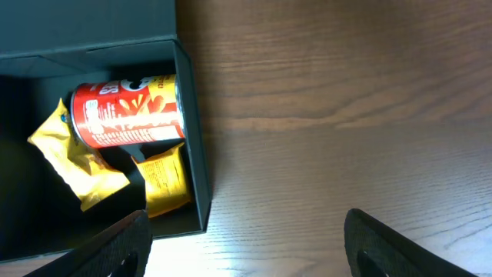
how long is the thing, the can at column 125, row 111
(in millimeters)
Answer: Roughly 92 millimeters.
